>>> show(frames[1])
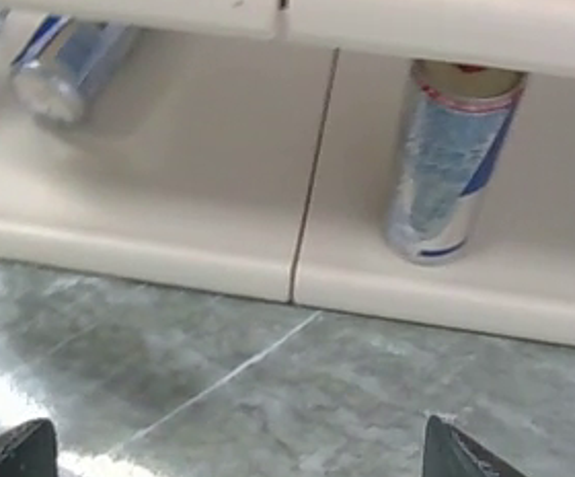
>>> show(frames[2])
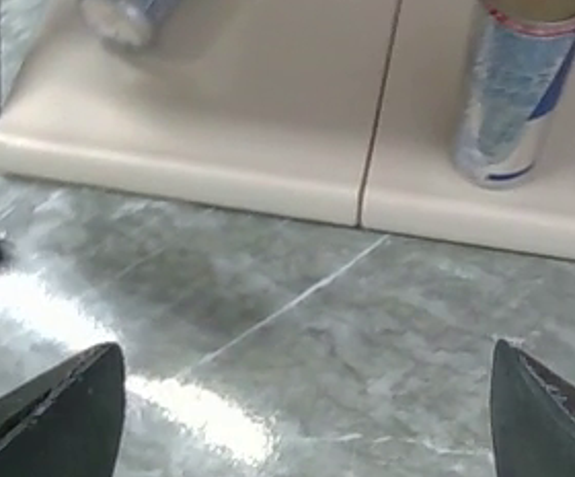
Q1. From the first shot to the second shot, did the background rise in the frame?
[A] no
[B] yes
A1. [B] yes

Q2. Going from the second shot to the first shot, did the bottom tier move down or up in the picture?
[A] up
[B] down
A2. [B] down

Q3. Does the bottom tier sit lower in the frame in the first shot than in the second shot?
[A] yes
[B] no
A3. [A] yes

